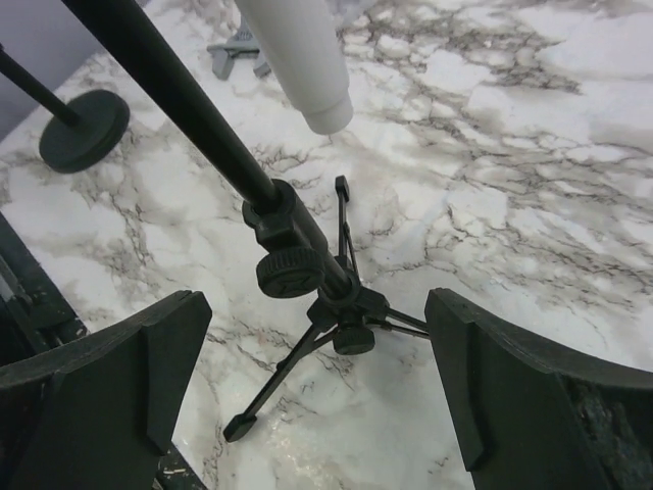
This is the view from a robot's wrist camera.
farther one between the point at (620, 63) and the point at (347, 328):
point at (620, 63)
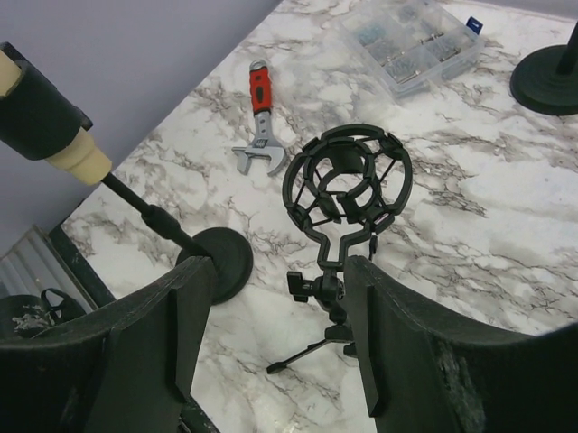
farther one between the point at (435, 246) and the point at (217, 79):
point at (217, 79)
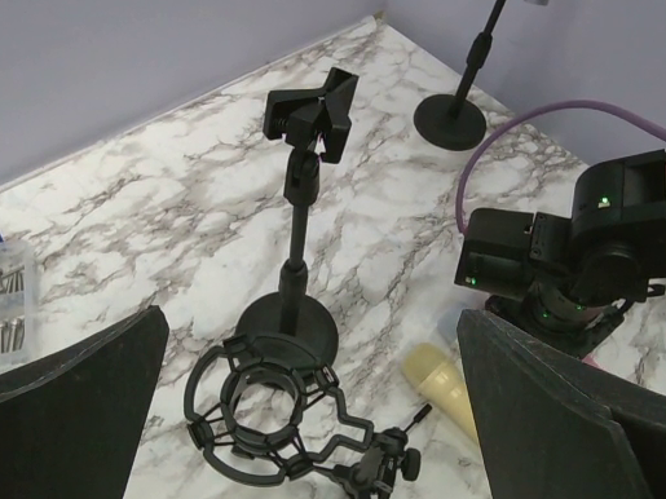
farther one between the point at (426, 215) and the point at (3, 20):
point at (426, 215)
